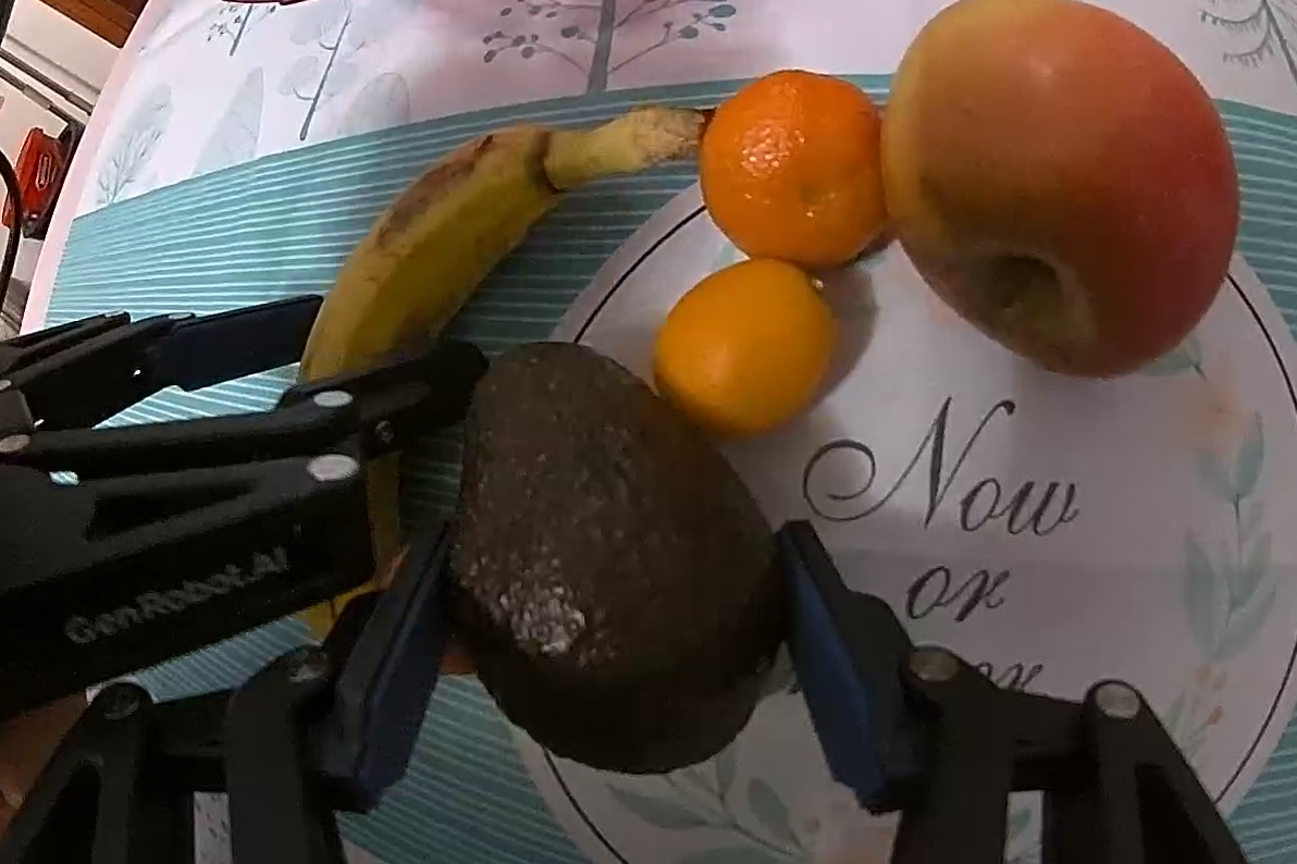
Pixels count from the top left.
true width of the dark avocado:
5.3 centimeters
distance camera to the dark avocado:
9.3 centimeters
